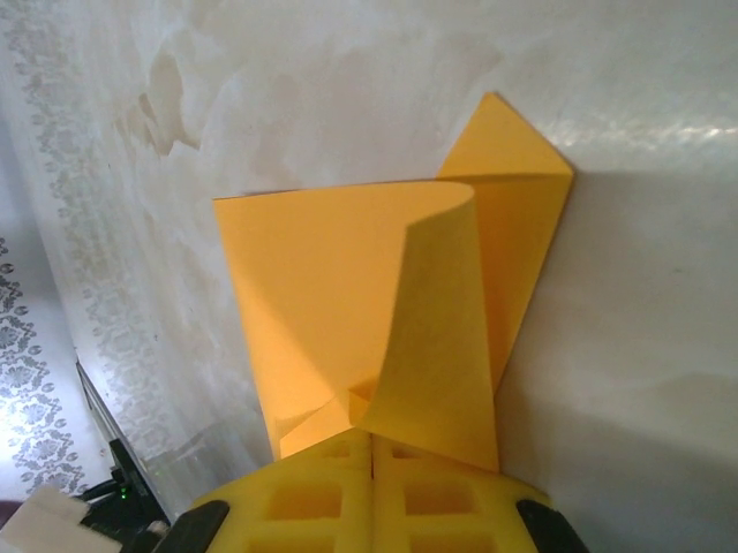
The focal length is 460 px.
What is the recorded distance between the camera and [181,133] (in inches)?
5.11

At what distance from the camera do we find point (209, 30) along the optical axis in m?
0.10

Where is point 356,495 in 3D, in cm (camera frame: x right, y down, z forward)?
(-0.2, 3.1, 6.5)

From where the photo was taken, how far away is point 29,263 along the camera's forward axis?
23.01 inches

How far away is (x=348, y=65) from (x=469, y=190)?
0.101ft

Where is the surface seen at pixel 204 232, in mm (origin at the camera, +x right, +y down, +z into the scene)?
(-50, -15, 137)

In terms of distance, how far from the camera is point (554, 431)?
61 millimetres

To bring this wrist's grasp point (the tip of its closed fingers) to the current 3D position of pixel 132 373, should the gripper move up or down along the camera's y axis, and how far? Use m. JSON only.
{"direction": "down", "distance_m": 0.029}

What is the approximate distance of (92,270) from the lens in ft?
1.05

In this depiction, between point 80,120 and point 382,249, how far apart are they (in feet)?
0.73

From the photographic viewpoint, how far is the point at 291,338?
0.342 feet

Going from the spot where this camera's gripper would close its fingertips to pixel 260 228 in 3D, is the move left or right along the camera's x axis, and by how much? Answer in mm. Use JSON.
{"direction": "left", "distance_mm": 25}

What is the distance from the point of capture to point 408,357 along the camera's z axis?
7.6cm

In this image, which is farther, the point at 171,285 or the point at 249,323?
the point at 171,285

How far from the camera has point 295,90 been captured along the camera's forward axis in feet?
0.28

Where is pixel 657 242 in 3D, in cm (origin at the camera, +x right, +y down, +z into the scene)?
(2.9, -0.4, 4.5)

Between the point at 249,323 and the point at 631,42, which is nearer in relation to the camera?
the point at 631,42

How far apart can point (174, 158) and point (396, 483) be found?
11.8cm

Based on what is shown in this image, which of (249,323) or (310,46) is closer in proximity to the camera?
(310,46)

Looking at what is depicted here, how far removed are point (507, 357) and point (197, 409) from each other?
0.17 meters

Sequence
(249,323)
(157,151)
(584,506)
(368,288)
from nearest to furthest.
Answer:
1. (584,506)
2. (368,288)
3. (249,323)
4. (157,151)

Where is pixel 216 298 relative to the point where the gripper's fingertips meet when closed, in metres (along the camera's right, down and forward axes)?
(-0.050, -0.030, 0.052)

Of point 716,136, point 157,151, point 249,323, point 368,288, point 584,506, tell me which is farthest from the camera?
point 157,151

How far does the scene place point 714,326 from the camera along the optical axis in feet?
0.14

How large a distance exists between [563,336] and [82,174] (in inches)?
11.10

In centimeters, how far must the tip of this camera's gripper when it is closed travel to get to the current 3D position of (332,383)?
1.7

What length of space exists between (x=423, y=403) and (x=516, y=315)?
25 millimetres
